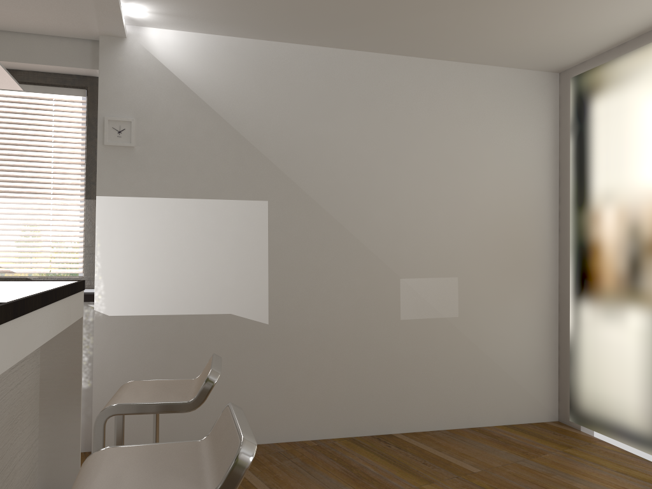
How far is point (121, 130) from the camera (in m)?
3.589
